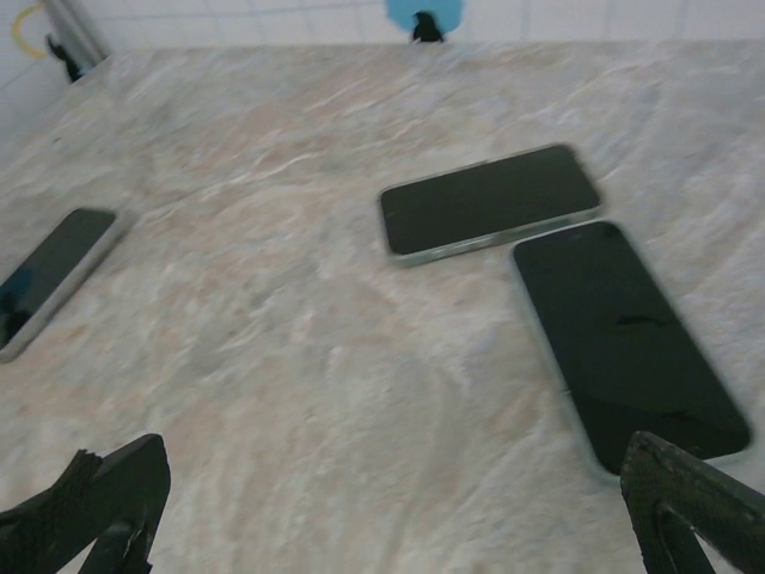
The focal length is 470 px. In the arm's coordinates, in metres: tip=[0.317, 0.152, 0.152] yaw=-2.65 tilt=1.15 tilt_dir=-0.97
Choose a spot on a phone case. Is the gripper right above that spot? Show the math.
Phone case: at (530, 310)
Spot straight below the gripper: (468, 568)
Error right in the image: about 0.047 m
Error up in the image: about 0.124 m
Image right, in the arm's axes = (cos(yaw), sin(yaw)) = (cos(-2.65), sin(-2.65)) = (-0.882, -0.472)
Image up, in the arm's axes = (-sin(yaw), cos(yaw)) = (0.472, -0.882)
Move = error right * image right + error up * image up = 0.047 * (-0.882, -0.472) + 0.124 * (0.472, -0.882) = (0.017, -0.132) m
Goal = tip + move = (0.317, 0.152) + (0.017, -0.132) = (0.334, 0.020) m
Length of the move = sqrt(0.017^2 + (-0.132)^2) = 0.133 m
Lined up (within 0.02 m)? 0.133 >= 0.02, so no
